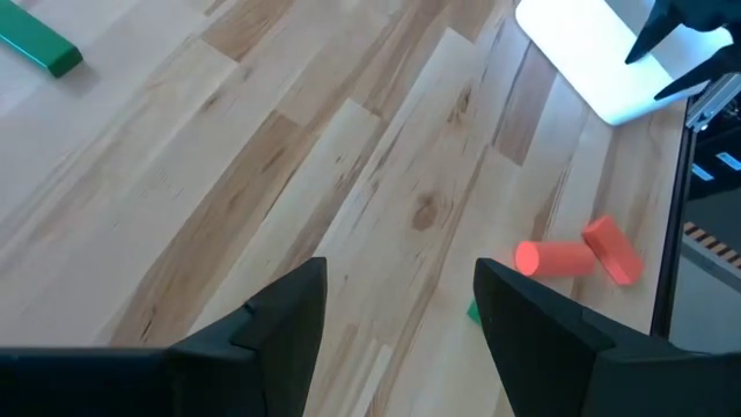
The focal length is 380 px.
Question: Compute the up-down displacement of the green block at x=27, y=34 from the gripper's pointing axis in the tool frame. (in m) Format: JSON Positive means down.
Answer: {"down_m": -0.083}

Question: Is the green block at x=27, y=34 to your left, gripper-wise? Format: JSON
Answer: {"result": true}

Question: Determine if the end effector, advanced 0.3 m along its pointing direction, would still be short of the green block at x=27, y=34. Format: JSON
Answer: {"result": false}

